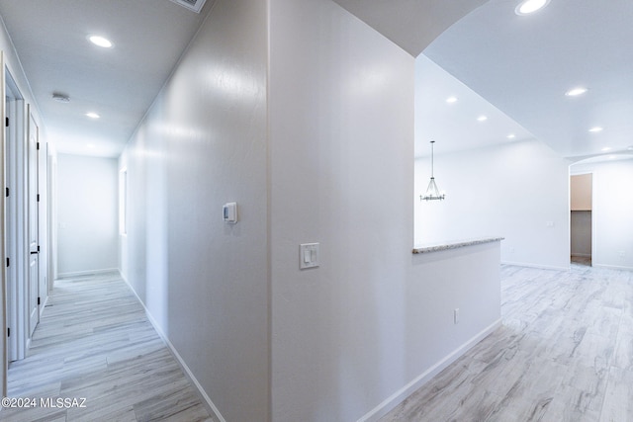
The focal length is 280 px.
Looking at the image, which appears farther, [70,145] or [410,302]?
[70,145]

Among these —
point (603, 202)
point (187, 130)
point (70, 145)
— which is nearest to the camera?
point (187, 130)

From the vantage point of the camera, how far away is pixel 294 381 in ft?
4.51

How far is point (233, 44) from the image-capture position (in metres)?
1.60

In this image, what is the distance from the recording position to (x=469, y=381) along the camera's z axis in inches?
87.1

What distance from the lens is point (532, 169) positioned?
6621 millimetres

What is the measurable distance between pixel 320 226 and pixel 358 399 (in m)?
1.09

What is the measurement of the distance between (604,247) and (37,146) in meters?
10.9

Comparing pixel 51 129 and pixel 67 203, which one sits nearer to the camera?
pixel 51 129

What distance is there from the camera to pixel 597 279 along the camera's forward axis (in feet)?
18.5

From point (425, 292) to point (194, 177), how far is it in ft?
6.47

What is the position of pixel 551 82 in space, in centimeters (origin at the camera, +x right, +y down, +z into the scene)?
(240, -131, 289)

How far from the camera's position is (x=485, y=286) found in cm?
295

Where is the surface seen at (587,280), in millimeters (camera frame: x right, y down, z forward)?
(5341, 1362, 5570)

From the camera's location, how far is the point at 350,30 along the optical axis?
1643 mm

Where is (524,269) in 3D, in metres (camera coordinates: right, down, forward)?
(4.81, 1.35, 6.54)

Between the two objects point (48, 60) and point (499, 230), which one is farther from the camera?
point (499, 230)

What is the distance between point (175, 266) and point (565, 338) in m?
4.03

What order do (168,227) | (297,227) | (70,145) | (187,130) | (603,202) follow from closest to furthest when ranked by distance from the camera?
(297,227) → (187,130) → (168,227) → (70,145) → (603,202)

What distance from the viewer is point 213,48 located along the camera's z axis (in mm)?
1870

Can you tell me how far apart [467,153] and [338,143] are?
24.1 feet

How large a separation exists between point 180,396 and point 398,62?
113 inches

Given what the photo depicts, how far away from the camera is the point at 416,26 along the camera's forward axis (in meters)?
1.85
